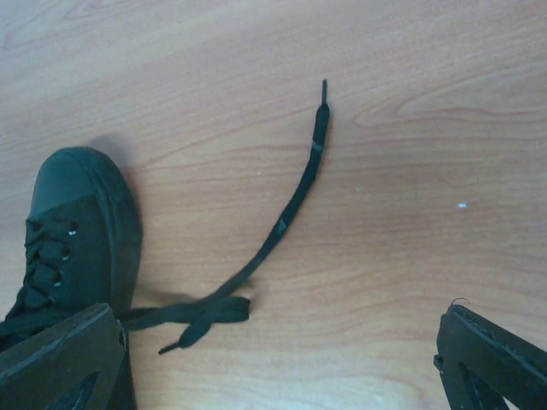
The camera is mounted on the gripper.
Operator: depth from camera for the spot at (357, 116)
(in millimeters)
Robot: 217 millimeters.
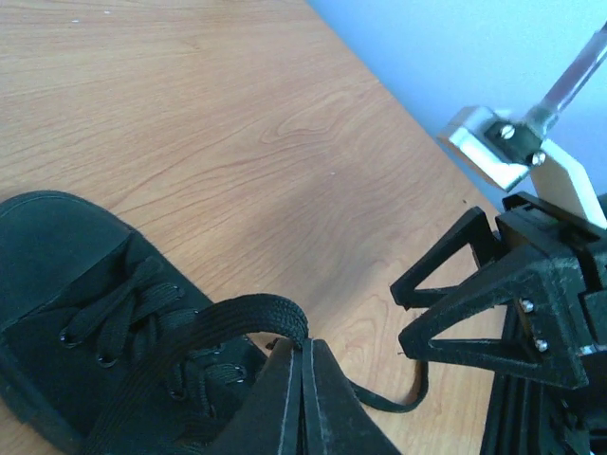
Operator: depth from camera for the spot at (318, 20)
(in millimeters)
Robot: 577 millimeters.
